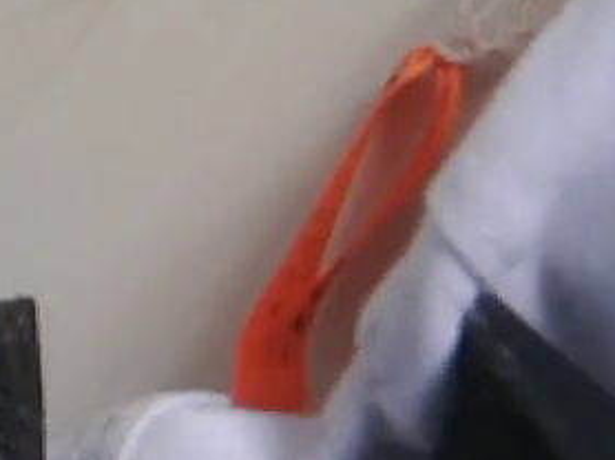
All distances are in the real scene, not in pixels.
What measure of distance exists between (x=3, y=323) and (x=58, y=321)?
2.57 inches

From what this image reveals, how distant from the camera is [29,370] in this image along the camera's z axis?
0.370ft

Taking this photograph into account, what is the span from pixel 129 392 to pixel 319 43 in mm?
60

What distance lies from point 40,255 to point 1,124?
0.078ft

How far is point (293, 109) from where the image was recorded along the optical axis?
0.16m

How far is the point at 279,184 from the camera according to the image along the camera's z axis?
16.0cm

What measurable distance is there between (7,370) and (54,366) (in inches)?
2.76

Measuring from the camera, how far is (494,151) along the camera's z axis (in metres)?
0.12

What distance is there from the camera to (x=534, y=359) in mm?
102

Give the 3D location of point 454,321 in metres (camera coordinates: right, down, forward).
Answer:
(0.015, 0.009, 0.113)

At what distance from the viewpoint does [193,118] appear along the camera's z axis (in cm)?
16.6

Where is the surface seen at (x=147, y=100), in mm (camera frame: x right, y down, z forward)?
(-25, -20, 170)

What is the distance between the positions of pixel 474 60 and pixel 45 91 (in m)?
0.07

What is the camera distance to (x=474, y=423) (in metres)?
0.11

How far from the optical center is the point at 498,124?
123 millimetres

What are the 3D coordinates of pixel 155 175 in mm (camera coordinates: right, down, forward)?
(-23, -8, 168)

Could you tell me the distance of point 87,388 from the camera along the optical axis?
169 mm

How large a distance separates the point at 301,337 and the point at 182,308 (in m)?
0.02
